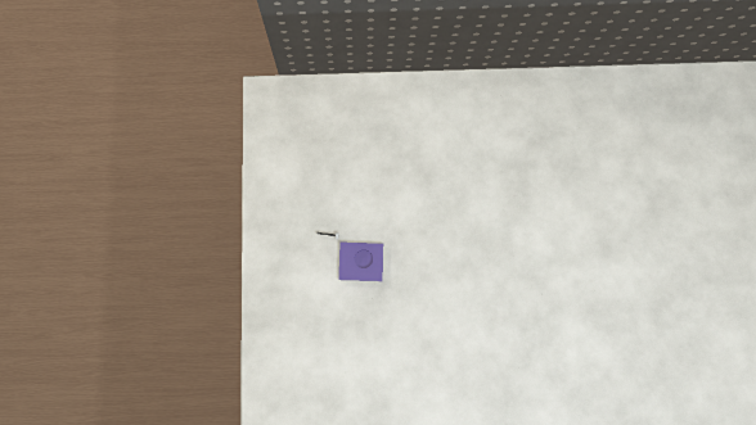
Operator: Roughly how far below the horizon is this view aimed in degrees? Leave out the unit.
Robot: 79
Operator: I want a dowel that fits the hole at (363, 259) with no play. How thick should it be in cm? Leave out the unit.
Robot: 2.6
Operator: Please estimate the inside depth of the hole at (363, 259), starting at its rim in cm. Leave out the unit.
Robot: 0.7
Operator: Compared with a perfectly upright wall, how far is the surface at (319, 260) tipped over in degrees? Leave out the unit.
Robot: 90
